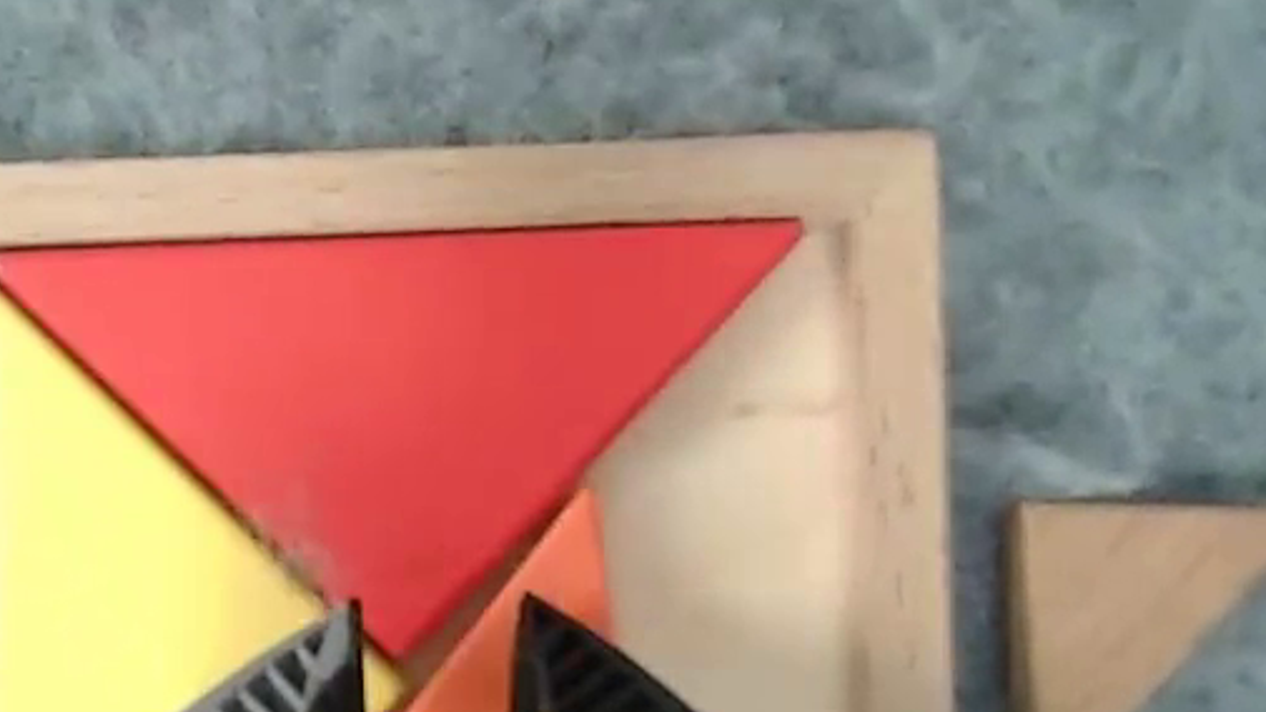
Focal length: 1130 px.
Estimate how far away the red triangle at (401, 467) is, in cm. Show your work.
Physical size ~ 4.8 cm
Edges: (393, 237), (408, 648)
Size in the image = sqrt((408 - 393)**2 + (648 - 237)**2) = 411 px
Distance from the camera = focal length * physical size / size in the image = 1130 * 4.8 / 411 = 13.2 cm
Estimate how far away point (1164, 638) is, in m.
0.130
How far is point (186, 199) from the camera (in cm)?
13.6
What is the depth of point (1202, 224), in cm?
13.9
